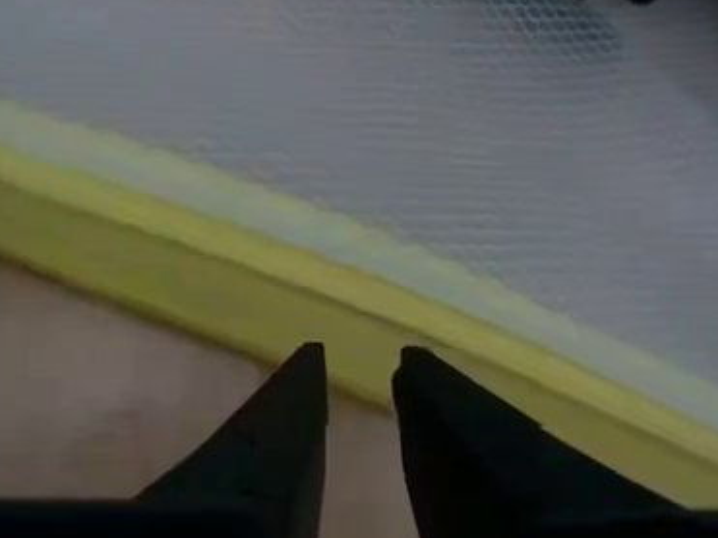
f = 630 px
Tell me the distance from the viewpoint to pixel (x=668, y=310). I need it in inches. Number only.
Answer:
6.5
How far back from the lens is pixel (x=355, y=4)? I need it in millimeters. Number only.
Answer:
162
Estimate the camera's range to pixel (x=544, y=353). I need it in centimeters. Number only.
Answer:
15.0
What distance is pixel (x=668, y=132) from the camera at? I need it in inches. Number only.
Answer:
7.4
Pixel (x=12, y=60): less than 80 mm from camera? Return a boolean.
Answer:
False
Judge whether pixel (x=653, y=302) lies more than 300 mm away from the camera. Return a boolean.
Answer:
False
